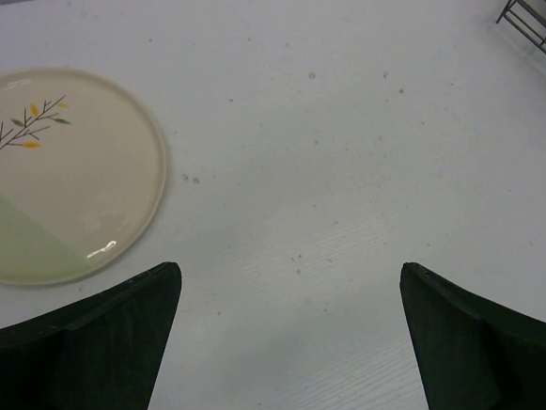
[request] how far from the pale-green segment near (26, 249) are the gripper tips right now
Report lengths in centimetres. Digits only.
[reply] 29.1
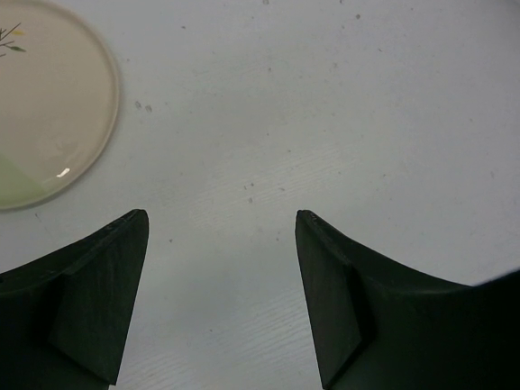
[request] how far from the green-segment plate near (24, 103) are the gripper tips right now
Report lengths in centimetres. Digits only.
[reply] 27.8
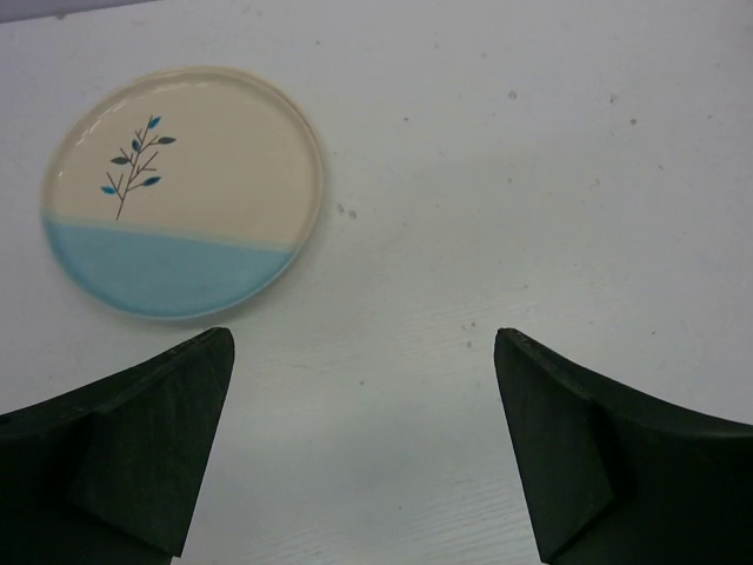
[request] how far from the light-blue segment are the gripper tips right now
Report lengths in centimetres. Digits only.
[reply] 24.3
